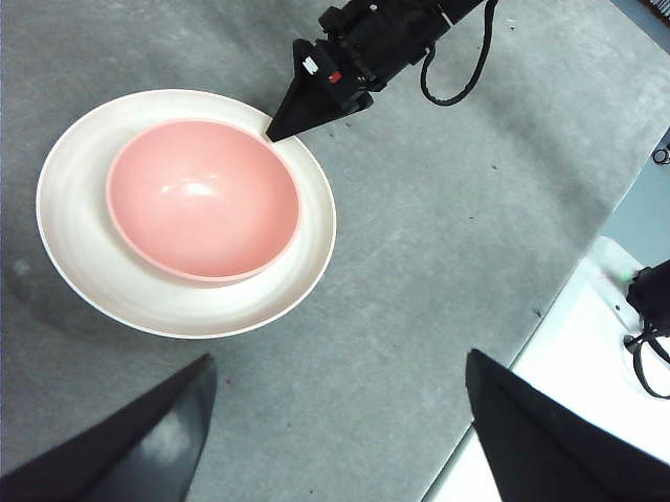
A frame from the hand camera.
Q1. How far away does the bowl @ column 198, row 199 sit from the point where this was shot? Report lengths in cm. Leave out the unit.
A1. 36.3

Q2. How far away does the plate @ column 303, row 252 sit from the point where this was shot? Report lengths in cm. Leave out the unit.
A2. 35.2

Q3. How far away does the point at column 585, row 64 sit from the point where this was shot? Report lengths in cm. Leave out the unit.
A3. 67.8

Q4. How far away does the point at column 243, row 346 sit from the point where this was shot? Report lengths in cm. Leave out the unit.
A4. 33.1

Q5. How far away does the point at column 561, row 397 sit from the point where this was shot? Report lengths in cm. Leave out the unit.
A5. 40.2

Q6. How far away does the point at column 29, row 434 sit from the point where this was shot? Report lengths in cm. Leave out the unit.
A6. 26.4

